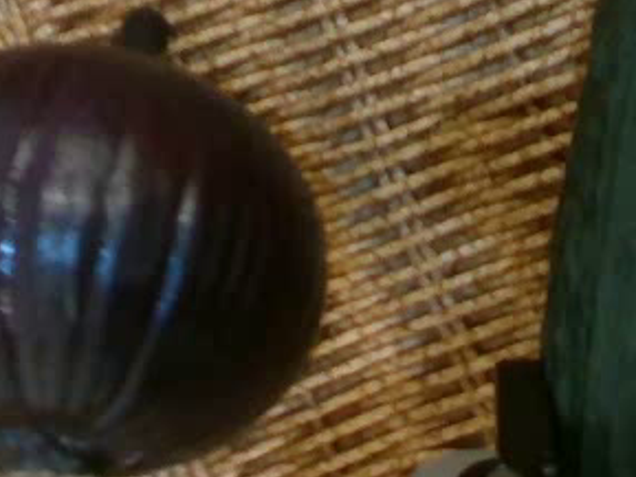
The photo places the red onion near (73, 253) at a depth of 0.195 meters.
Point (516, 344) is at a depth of 0.243 meters.
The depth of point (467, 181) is 0.242 meters.
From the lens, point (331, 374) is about 0.257 meters away.
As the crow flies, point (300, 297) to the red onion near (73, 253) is 0.040 meters.
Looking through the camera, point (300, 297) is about 0.217 meters away.
